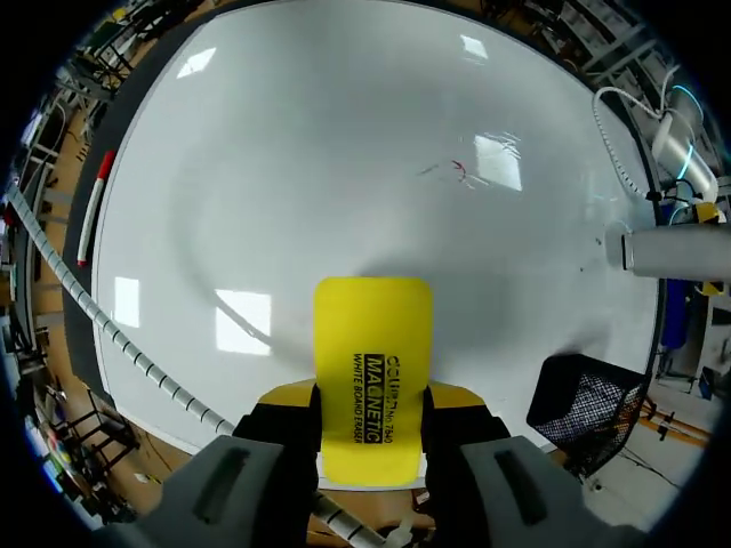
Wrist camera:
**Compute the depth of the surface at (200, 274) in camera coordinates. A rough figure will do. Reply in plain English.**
The camera is 14 cm from the surface at (200, 274).

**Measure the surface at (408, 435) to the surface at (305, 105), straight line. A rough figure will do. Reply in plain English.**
23 cm

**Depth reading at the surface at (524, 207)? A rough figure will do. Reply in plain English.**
About 17 cm from the camera.

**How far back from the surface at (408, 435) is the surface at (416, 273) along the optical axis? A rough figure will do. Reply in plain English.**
About 7 cm.

